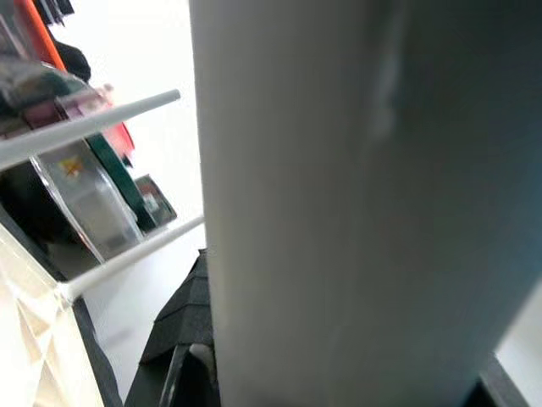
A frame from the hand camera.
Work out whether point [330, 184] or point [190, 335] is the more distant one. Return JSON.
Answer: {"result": "point [190, 335]"}
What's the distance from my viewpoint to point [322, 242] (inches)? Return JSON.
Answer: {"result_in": 1.9}
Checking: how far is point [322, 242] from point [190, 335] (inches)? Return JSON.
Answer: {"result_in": 1.5}
